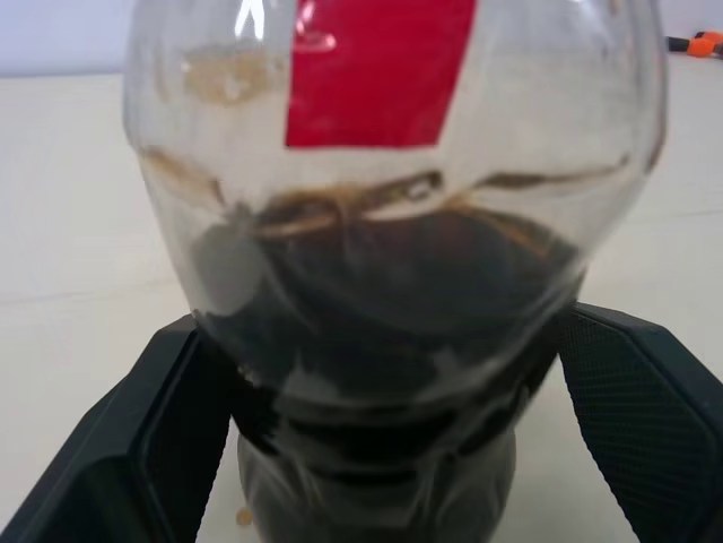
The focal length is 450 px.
Q: Is the surface at x=193, y=373 more distant from the camera than 6 in? Answer yes or no.
A: No
Q: Estimate the camera's range to the surface at x=597, y=375. A rough figure will do.
A: About 3 in
Q: Tell me the distance from the camera to the surface at x=192, y=320. A rough figure will do.
A: About 3 in
